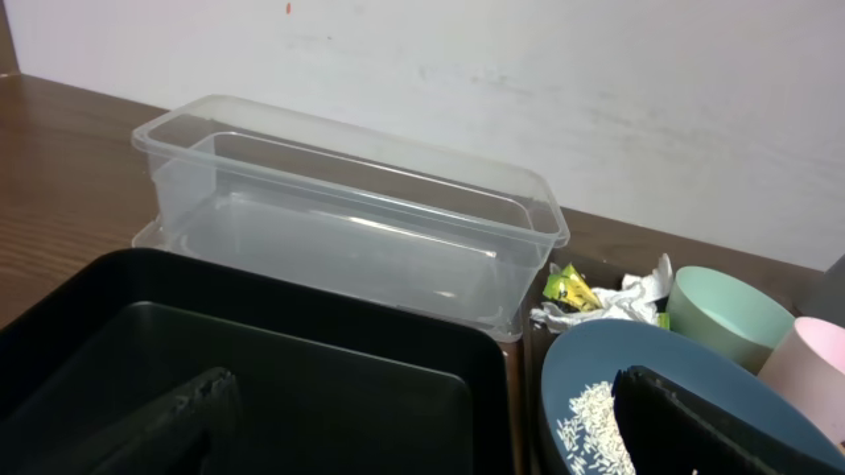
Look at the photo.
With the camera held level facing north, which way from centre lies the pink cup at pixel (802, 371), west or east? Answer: east
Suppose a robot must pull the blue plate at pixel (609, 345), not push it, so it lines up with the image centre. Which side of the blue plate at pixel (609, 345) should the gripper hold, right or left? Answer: left
